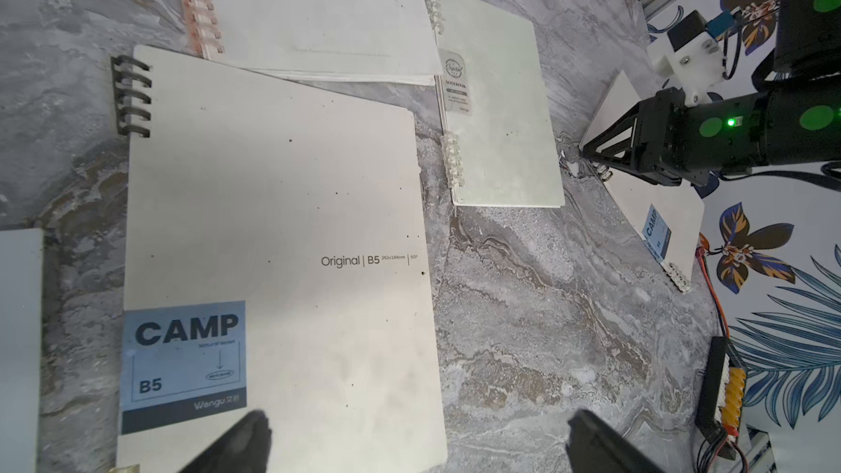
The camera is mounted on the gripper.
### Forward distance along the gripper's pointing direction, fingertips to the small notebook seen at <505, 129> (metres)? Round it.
0.29

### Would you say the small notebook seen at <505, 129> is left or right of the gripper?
right

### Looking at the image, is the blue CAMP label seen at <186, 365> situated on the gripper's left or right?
left

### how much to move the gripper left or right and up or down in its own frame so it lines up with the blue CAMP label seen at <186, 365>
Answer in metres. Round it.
left 0.13, down 0.04

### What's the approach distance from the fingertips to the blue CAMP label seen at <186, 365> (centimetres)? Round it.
7

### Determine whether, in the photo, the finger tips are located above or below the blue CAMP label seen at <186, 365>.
below

